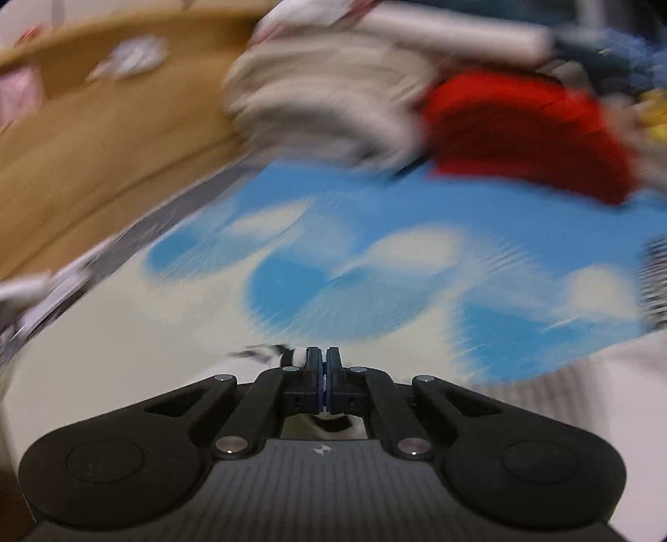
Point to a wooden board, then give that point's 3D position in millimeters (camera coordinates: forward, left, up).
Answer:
[84, 167], at (503, 548, 252)

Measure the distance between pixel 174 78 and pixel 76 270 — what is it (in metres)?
0.586

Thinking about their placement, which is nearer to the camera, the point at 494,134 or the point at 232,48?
the point at 494,134

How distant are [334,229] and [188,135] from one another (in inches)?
22.46

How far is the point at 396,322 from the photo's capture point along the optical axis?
1.118 feet

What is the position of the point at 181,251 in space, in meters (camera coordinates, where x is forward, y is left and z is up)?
(0.541, 0.277, 0.054)

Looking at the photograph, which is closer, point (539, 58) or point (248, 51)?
point (539, 58)

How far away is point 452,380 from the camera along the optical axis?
268 millimetres

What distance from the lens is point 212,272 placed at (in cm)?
47.0

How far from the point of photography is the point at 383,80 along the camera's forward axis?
642mm

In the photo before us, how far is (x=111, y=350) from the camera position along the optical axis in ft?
1.151

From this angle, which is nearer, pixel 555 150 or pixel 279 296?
pixel 279 296

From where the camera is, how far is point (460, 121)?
57.4cm

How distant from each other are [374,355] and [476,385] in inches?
4.25

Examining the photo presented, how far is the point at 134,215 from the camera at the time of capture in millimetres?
652

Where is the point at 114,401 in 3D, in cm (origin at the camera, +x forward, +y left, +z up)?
(28.2, 25.1, -14.4)

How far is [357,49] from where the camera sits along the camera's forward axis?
633 mm

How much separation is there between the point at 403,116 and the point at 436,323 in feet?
1.804
